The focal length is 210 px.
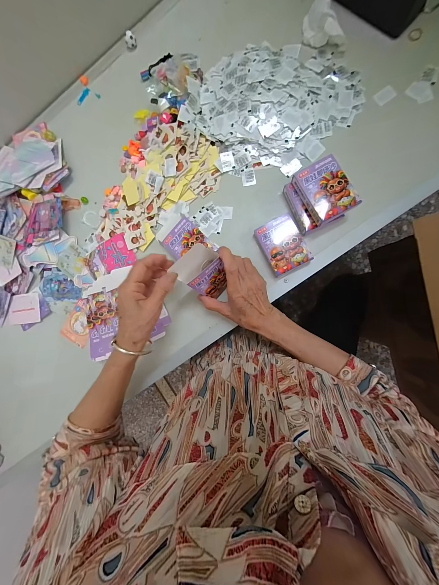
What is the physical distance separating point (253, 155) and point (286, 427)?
42.7 cm

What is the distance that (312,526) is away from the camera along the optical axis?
14.2 cm

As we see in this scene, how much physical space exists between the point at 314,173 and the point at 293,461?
376 millimetres

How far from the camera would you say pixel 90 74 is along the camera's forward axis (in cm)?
45.0

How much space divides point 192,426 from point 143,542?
0.296ft

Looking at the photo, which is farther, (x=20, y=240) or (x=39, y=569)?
(x=20, y=240)

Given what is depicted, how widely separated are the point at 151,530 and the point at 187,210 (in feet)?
1.374

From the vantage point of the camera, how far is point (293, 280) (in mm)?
370

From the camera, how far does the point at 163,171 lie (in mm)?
391

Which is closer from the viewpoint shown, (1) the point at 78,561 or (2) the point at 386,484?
(1) the point at 78,561

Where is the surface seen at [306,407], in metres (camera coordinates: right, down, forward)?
(0.103, 0.136, 0.248)

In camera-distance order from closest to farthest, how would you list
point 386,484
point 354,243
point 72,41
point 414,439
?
point 386,484
point 414,439
point 354,243
point 72,41

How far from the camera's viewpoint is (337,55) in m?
0.371

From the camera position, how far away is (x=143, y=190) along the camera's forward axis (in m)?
0.403

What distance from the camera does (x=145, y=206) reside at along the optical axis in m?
0.406

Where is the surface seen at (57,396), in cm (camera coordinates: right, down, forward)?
(-41.7, 26.8, 53.7)

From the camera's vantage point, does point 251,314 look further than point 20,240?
No

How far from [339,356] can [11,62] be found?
2.727 ft

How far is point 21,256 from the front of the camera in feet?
1.472

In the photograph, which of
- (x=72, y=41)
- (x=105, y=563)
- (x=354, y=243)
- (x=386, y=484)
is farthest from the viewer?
(x=72, y=41)

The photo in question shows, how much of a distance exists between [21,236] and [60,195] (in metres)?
0.119

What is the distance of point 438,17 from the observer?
0.345 meters

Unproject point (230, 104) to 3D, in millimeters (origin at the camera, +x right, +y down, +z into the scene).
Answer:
(19, -336, 373)
